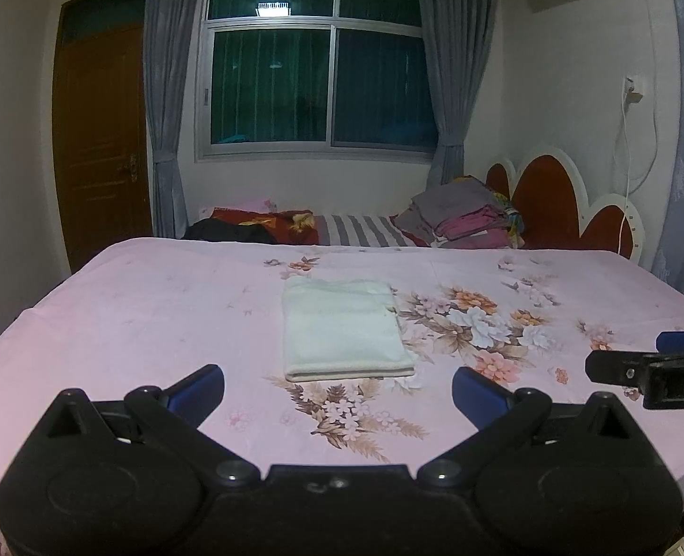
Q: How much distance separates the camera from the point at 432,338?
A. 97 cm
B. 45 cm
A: B
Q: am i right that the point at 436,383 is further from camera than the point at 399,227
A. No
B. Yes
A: A
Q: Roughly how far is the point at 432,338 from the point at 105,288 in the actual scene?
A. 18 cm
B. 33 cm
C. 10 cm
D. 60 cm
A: D
